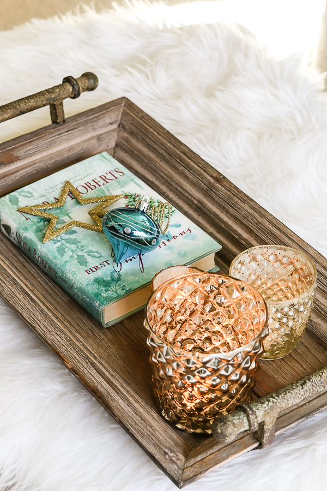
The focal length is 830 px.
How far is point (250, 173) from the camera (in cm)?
111.8
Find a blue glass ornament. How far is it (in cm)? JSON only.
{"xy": [131, 230], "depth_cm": 84.4}
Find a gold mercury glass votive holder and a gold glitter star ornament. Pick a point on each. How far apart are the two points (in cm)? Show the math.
Gold mercury glass votive holder: pixel (204, 346), depth ≈ 82.3 cm
Gold glitter star ornament: pixel (73, 223), depth ≈ 91.1 cm
Gap across the image ≈ 18.5 cm
Depth gap = 91.1 - 82.3 = 8.8 cm
Distance = √(gap across the image² + depth gap²) = √(18.5² + 8.8²) = 20.5 cm
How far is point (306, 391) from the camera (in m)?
0.743
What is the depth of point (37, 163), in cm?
100.6
